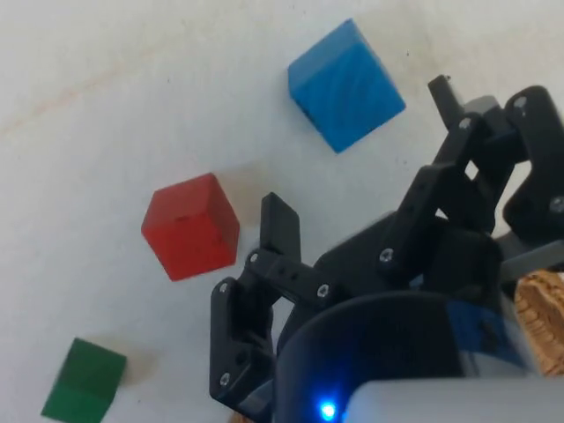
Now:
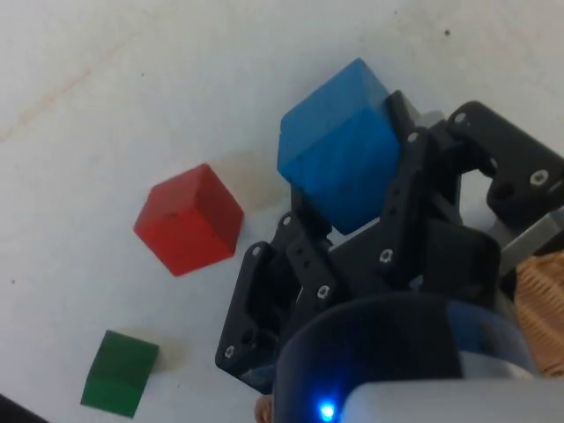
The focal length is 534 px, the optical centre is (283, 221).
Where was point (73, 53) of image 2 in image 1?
[100, 53]
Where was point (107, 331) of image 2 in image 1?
[76, 339]
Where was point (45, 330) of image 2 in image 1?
[6, 336]
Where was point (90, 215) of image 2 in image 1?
[82, 216]
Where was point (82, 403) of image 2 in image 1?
[43, 414]
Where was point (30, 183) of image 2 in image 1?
[25, 178]
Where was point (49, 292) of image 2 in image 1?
[20, 294]
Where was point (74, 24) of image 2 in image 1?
[107, 25]
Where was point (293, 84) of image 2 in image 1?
hidden
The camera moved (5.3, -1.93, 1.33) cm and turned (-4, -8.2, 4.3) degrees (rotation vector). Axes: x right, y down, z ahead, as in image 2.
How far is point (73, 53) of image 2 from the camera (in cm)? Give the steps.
In image 1: (100, 53)
Lens distortion: small
Without the rotation = (100, 53) rotated by (4, 8.2, -4.3) degrees = (166, 30)
Shift in x = 166 − 73 = 93 px
Pixels from centre = 166 − 283 = -117 px
Depth = (focal length × move right − pixels from centre × move ahead) / shift = (534 × 5.3 − (-117) × 1.33) / 93 = (2830.2 − (-155.61)) / 93 = 2985.81 / 93 = 32.1 cm
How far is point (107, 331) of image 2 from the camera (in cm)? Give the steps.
In image 1: (76, 339)
Lens distortion: small
Without the rotation = (76, 339) rotated by (4, 8.2, -4.3) degrees = (169, 308)
Shift in x = 169 − 107 = 62 px
Pixels from centre = 169 − 283 = -114 px
Depth = (focal length × move right − pixels from centre × move ahead) / shift = (534 × 5.3 − (-114) × 1.33) / 62 = (2830.2 − (-151.62)) / 62 = 2981.82 / 62 = 48.1 cm
